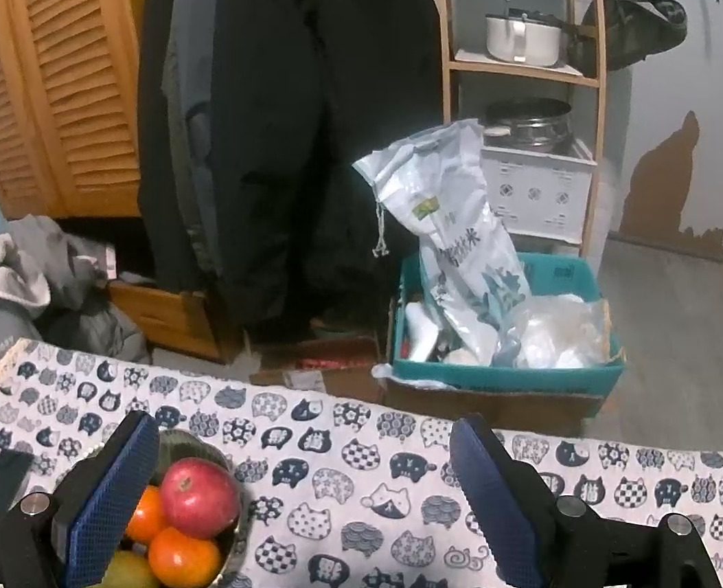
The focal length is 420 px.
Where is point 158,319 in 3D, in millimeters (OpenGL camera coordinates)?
(-513, -64, -987)

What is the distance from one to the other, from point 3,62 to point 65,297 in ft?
1.997

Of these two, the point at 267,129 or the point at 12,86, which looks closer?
the point at 267,129

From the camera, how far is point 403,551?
34.6cm

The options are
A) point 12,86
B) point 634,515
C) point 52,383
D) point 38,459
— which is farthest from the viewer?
point 12,86

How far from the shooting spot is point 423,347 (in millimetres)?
630

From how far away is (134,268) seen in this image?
1.035 meters

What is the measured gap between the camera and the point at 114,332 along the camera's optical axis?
953mm

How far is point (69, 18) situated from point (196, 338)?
2.639 feet

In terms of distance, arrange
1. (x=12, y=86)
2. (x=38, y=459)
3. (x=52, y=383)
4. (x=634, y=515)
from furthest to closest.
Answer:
(x=12, y=86)
(x=52, y=383)
(x=38, y=459)
(x=634, y=515)

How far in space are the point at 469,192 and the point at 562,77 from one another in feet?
0.939

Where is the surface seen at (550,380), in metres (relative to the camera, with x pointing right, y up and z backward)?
(0.266, -0.117, -0.542)

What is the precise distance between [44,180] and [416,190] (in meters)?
0.903

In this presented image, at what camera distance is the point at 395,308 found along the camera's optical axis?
0.698 m

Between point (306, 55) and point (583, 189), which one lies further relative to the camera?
point (583, 189)

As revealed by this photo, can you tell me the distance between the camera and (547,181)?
68.5 cm

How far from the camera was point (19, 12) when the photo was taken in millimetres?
532

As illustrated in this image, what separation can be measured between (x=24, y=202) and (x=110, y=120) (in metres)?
0.496

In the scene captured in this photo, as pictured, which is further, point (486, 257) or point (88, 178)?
point (88, 178)

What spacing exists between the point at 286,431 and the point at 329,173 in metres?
0.387

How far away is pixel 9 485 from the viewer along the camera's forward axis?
365 mm

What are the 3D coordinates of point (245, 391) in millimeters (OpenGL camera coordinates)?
(-140, -119, -495)

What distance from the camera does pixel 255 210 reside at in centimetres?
59.4
